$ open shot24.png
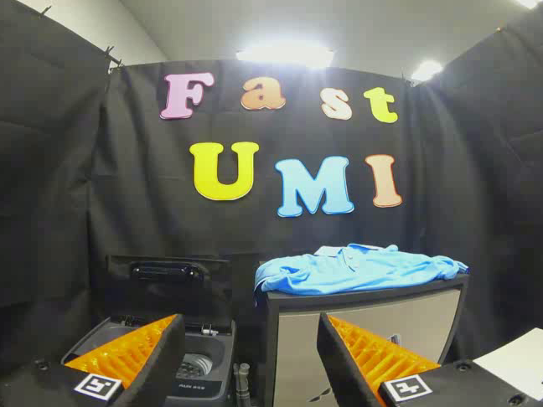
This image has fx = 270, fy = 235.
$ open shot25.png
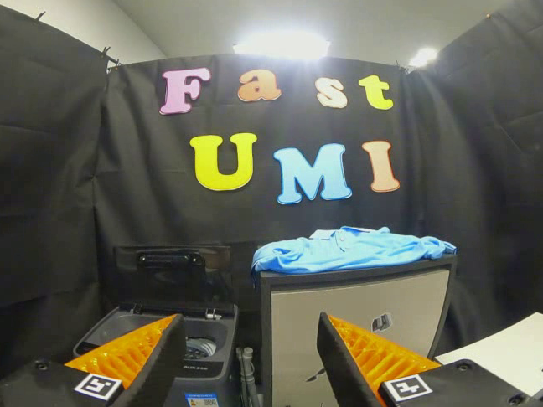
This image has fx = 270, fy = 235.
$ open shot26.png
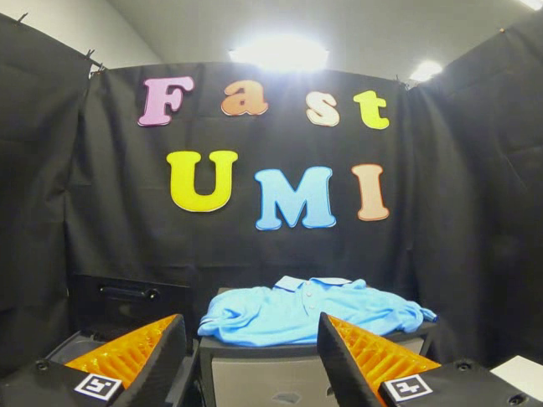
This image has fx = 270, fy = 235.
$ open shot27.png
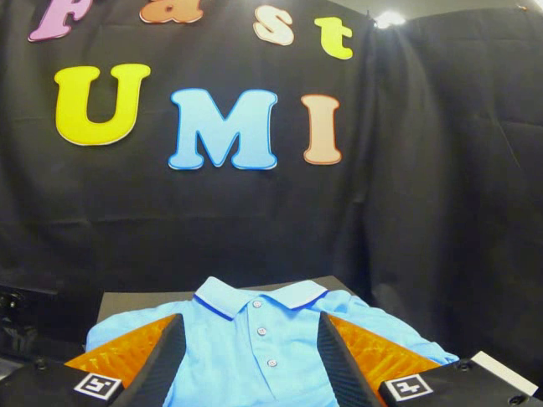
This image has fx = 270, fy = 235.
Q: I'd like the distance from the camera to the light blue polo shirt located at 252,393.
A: 178 mm
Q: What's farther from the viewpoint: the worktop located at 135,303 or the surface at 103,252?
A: The surface at 103,252
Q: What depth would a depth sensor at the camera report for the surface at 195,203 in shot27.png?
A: 861 mm
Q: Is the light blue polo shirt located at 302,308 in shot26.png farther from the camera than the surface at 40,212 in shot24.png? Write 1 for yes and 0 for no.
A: 0
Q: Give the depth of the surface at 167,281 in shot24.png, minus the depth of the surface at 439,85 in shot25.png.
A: -542 mm
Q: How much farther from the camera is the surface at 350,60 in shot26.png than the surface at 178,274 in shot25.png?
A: 1957 mm
